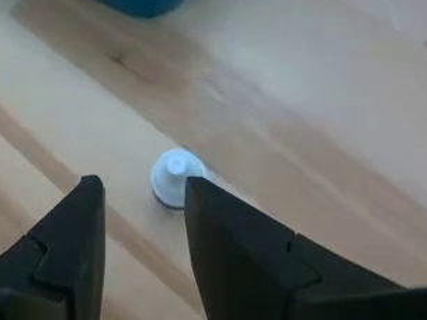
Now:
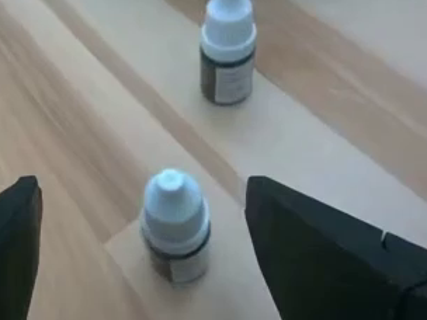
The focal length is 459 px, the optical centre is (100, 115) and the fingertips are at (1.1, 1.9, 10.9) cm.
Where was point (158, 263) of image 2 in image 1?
out of view
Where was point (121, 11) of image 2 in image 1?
[54, 103]
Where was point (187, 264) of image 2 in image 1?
out of view
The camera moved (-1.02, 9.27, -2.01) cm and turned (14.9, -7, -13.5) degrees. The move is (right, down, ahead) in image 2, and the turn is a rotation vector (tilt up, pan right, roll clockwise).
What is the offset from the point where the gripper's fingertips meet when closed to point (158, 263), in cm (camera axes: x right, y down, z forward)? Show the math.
In image 1: out of view, so can't triangulate
Depth ≈ 13.2 cm
Right of the camera = (x - centre x) · depth / focal length = (158 - 100) · 13.2 / 459 = 1.7 cm
Down from the camera = (y - centre y) · depth / focal length = (263 - 115) · 13.2 / 459 = 4.3 cm
Offset = (right, down, depth) - fingertips = (1.7, 4.3, 13.2) - (1.1, 1.9, 10.9) = (0.6, 2.4, 2.3) cm
Between the fingers? no
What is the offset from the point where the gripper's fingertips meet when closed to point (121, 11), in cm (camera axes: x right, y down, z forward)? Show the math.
In image 1: (54, 103)
Lens distortion: small
Without the rotation = (54, 103) rotated by (-14.9, 7, 13.5) degrees = (99, 219)
Shift in y = 219 - 11 = 208 px
Pixels from centre = 219 - 115 = 104 px
Depth = (focal length · move down - pixels from centre · move ahead) / shift = (459 · 9.27 - 104 · (-2.01)) / 208 = (4254.93 - (-209.04)) / 208 = 4463.97 / 208 = 21.5 cm
Right of the camera = (x - centre x) · depth / focal length = (121 - 100) · 21.5 / 459 = 1.0 cm
Down from the camera = (y - centre y) · depth / focal length = (11 - 115) · 21.5 / 459 = -4.9 cm
Offset = (right, down, depth) - fingertips = (1.0, -4.9, 21.5) - (1.1, 1.9, 10.9) = (-0.1, -6.8, 10.6) cm
Between the fingers? no
